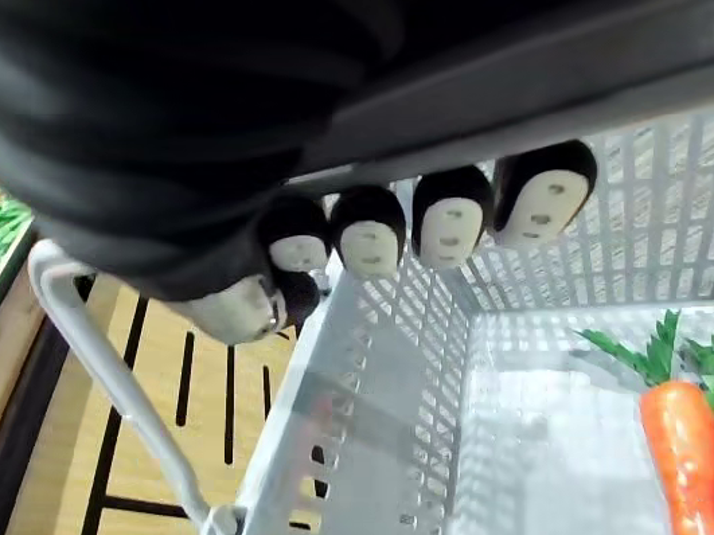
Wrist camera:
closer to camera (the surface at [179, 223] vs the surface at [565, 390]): the surface at [179, 223]
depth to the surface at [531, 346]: 34 centimetres
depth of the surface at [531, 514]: 27 centimetres
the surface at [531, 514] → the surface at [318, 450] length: 18 centimetres
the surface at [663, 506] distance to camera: 25 centimetres
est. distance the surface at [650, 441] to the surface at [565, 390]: 6 centimetres
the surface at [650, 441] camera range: 26 centimetres
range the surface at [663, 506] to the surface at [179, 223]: 33 centimetres
